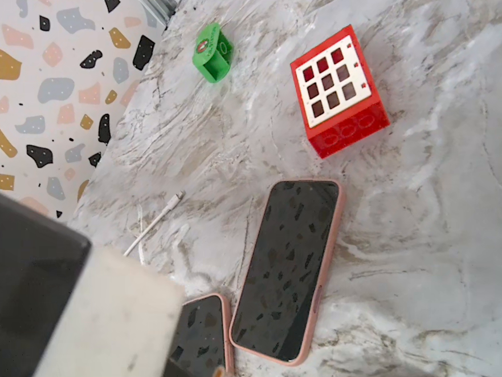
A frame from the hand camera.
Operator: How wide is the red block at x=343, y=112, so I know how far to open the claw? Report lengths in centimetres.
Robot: That'd be about 6 cm.
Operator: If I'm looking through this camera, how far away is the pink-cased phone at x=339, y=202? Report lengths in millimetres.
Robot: About 318 mm.
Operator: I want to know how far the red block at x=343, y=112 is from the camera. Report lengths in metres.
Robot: 0.32 m or so.
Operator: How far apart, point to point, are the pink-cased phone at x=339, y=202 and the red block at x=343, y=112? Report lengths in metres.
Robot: Straight line: 0.07 m.
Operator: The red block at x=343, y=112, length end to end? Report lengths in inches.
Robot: I'd put the red block at x=343, y=112 at 4 in.
